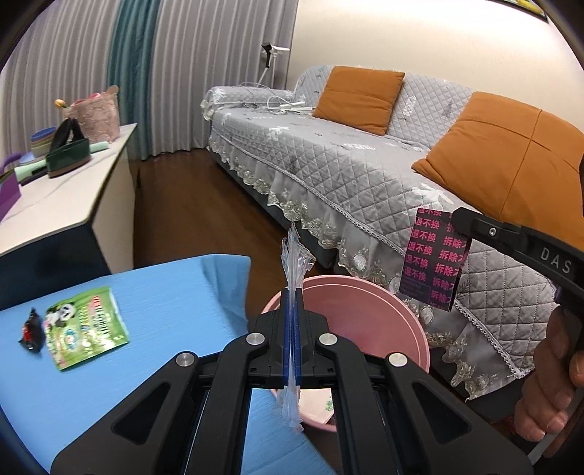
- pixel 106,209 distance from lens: 0.282m.
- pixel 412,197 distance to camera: 0.395m.
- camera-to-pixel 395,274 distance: 0.474m.
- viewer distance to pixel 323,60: 1.392m.
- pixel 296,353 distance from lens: 0.076m.
